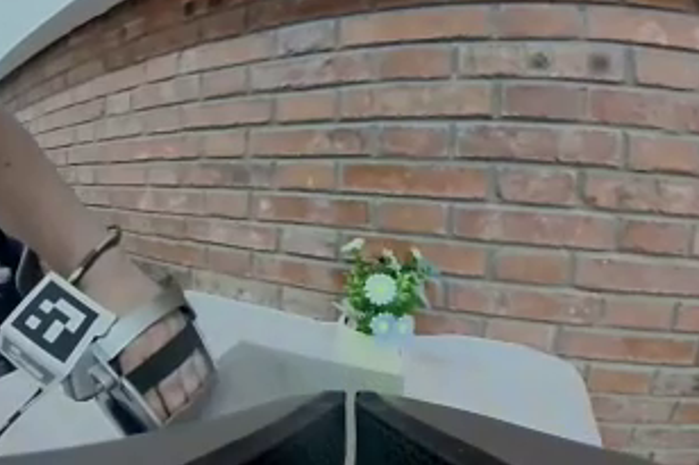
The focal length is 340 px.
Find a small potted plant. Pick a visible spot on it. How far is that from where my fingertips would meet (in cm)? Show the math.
Where the fingertips would meet: at (336, 379), depth ≈ 10.7 cm
Small potted plant: at (382, 302), depth ≈ 39.1 cm
Ahead = object depth − fingertip depth = 39.1 − 10.7 = 28.4 cm
Right of the fingertips ≈ 3.6 cm
Down from the fingertips ≈ 4.5 cm
Distance = √(ahead² + right² + down²) = √(28.4² + 3.6² + 4.5²) = 29.0 cm
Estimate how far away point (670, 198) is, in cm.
38.8
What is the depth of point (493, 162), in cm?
47.5
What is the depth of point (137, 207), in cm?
78.2
